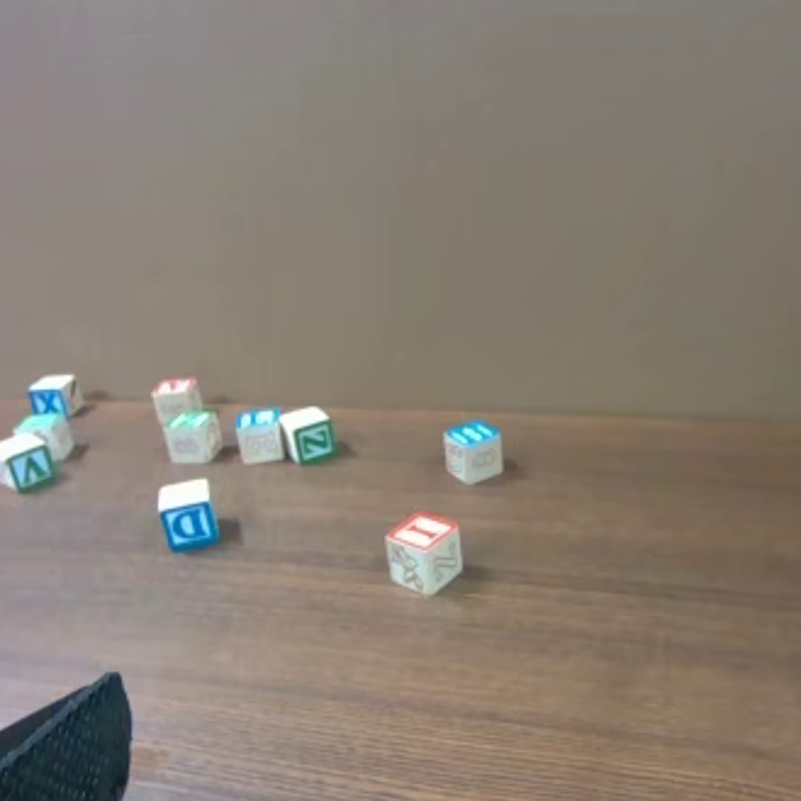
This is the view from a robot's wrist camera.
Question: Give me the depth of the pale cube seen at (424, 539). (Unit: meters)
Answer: 0.419 m

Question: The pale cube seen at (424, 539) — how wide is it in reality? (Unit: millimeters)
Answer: 39 mm

